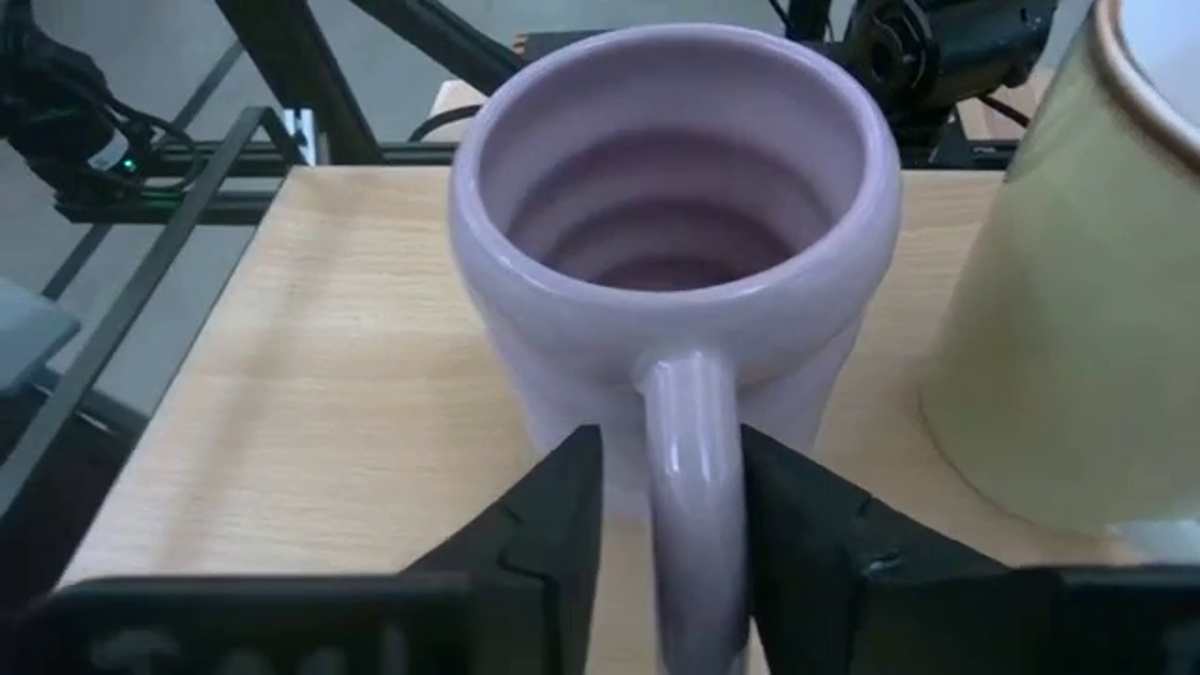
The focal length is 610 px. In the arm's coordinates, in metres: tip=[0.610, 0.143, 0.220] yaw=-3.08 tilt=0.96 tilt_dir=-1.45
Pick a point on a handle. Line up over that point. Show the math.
Handle: at (689, 383)
Going straight down, the gripper lands at: (661, 443)
Offset right in the picture ≈ 0.004 m
Offset up in the picture ≈ -0.001 m
Picture right, in the arm's axes = (cos(yaw), sin(yaw)) = (cos(-3.08), sin(-3.08)) = (-0.998, -0.062)
Picture up, in the arm's axes = (-sin(yaw), cos(yaw)) = (0.062, -0.998)
Move = offset right · picture right + offset up · picture up = 0.004 · (-0.998, -0.062) + (-0.001) · (0.062, -0.998) = (-0.004, 0.001) m
Goal = tip + move = (0.610, 0.143) + (-0.004, 0.001) = (0.606, 0.144) m
Distance to move = √((-0.004)² + 0.001²) = 0.004 m
Lined up to begin with (within 0.02 m)? 0.004 < 0.02, so yes
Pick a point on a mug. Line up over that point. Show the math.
Mug: at (1060, 392)
Going straight down, the gripper lands at: (661, 443)
Offset right in the picture ≈ 0.085 m
Offset up in the picture ≈ 0.018 m
Picture right, in the arm's axes = (cos(yaw), sin(yaw)) = (cos(-3.08), sin(-3.08)) = (-0.998, -0.062)
Picture up, in the arm's axes = (-sin(yaw), cos(yaw)) = (0.062, -0.998)
Move = offset right · picture right + offset up · picture up = 0.085 · (-0.998, -0.062) + 0.018 · (0.062, -0.998) = (-0.084, -0.023) m
Goal = tip + move = (0.610, 0.143) + (-0.084, -0.023) = (0.526, 0.120) m
Distance to move = √((-0.084)² + (-0.023)²) = 0.087 m
Lined up to begin with (within 0.02 m)? 0.087 ≥ 0.02, so no
